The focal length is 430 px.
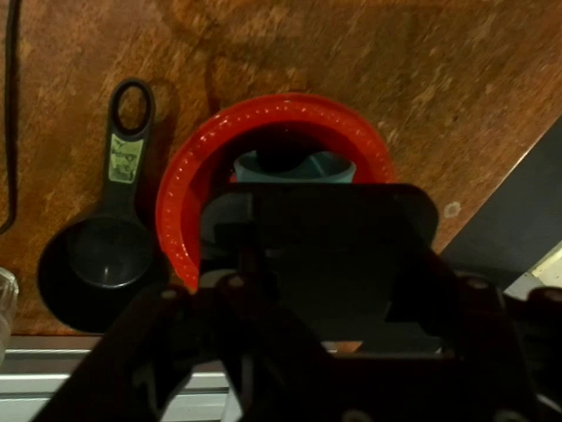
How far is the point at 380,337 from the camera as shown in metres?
0.158

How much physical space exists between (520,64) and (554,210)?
1425 mm

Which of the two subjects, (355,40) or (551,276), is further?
(551,276)

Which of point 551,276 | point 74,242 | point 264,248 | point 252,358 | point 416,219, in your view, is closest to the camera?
point 252,358

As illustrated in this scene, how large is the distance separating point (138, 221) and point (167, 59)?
0.318 ft

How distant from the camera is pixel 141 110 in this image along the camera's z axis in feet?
0.844

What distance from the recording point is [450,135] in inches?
12.69

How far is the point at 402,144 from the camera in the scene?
0.315 meters

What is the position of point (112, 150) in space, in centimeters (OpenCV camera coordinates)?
(-9.2, -3.3, 22.8)

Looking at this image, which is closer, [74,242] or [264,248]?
[264,248]

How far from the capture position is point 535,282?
165.8 centimetres

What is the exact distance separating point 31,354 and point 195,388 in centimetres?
12.5

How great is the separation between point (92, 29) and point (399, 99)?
0.645ft

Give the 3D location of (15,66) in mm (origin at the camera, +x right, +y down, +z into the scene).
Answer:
(-147, -80, 228)

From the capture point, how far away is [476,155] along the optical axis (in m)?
0.338

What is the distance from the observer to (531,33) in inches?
11.77

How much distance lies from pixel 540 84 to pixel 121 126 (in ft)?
0.945

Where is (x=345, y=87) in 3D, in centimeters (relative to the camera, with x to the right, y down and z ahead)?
(4.2, -8.0, 28.4)

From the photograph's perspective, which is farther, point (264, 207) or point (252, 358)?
point (264, 207)

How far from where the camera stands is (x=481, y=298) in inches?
4.69

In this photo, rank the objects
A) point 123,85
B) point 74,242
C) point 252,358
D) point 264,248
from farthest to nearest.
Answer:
point 74,242, point 123,85, point 264,248, point 252,358

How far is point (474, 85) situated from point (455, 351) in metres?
0.255

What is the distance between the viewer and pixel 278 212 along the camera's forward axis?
0.159 m
